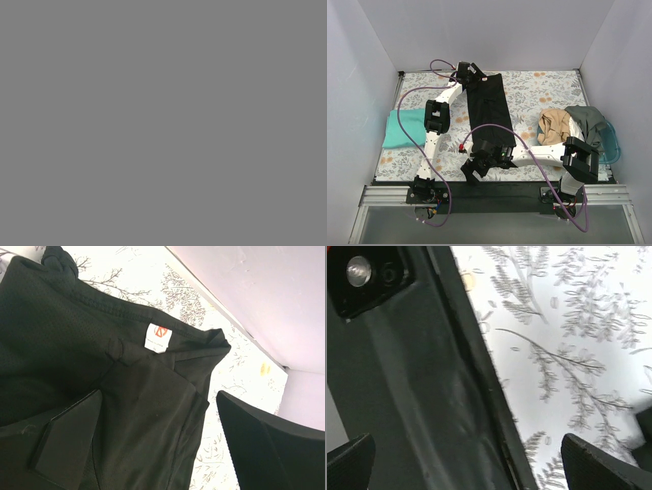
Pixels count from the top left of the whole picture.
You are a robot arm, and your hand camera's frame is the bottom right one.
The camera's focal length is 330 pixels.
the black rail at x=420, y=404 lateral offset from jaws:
3.4 cm left.
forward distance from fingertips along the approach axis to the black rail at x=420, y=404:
6.4 cm.
